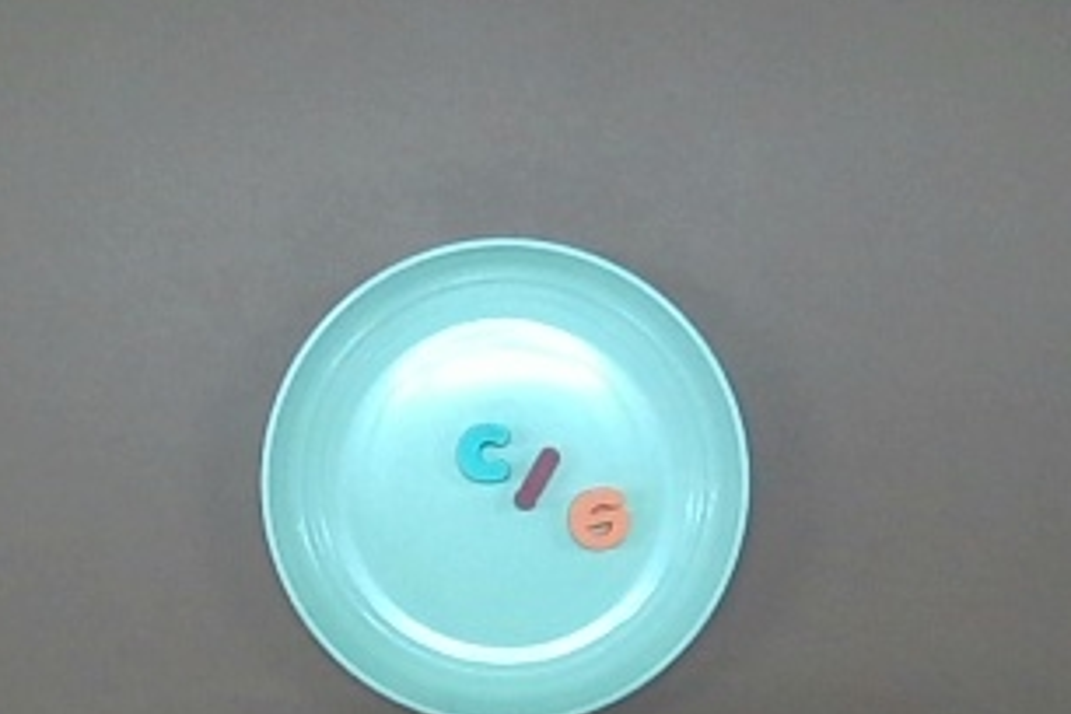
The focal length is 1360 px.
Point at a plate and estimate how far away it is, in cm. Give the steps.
Pixel: (502, 439)
Opposite edges: (264, 483), (747, 483)
Apparent size = 747 - 264 = 483 px
True size ≈ 19.5 cm
Distance = focal length · true size / apparent size = 1360 · 19.5 / 483 = 54.9 cm
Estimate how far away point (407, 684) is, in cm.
55.9
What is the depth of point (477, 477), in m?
0.563
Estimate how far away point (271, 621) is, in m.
0.576
